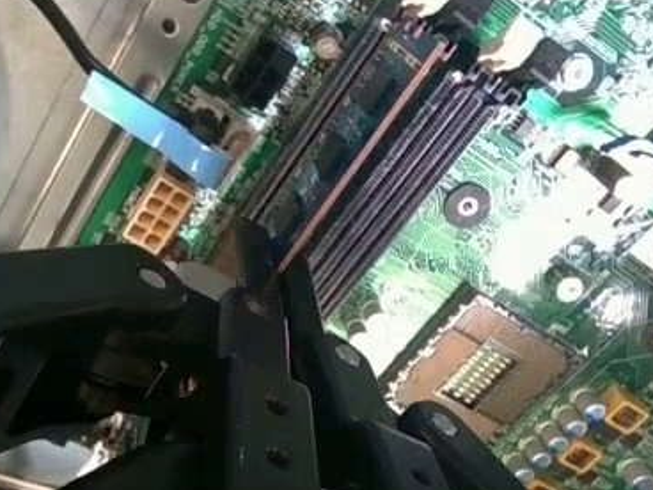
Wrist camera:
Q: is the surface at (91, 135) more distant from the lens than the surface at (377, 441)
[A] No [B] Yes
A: B
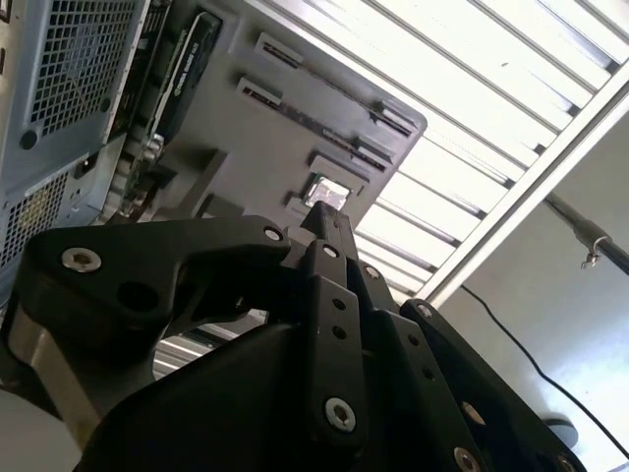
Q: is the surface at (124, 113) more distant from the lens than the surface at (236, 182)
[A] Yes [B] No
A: B
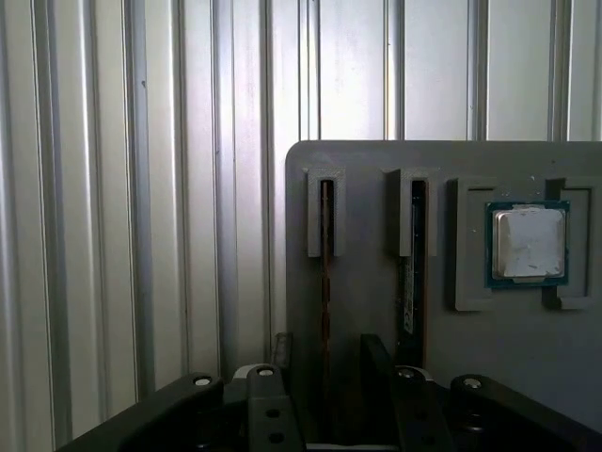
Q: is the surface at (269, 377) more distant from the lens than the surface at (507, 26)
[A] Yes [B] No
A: B
